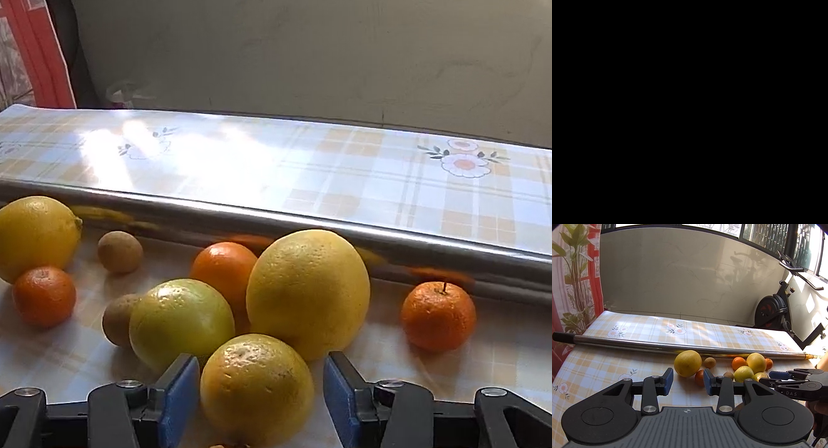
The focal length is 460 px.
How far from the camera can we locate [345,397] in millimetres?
102

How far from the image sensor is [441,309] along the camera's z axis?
20.0 cm

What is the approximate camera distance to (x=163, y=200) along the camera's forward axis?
0.285 metres

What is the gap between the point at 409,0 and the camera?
114.4 cm

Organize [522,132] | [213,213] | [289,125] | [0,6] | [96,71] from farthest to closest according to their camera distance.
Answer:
[96,71], [522,132], [0,6], [289,125], [213,213]

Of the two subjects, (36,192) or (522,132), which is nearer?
(36,192)

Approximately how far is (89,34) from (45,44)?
74.8 cm

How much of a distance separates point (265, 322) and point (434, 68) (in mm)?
1237

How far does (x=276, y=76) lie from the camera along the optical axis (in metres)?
1.429

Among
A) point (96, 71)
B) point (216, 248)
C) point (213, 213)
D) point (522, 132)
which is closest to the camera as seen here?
point (216, 248)

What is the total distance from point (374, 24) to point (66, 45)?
105.0 cm

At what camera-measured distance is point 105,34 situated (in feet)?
5.014

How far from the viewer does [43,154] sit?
43.1cm

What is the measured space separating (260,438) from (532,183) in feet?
0.897

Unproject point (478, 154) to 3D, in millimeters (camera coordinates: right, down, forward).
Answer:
(164, -58, 352)

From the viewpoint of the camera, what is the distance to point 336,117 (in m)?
1.445

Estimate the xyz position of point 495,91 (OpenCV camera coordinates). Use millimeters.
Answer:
(629, -388, 1202)

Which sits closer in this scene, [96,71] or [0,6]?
[0,6]

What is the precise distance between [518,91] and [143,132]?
45.07 inches

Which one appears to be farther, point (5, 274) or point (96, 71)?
point (96, 71)

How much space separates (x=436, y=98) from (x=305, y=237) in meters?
1.231

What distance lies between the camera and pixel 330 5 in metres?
1.233

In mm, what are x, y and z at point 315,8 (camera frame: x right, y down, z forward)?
(116, -627, 1252)
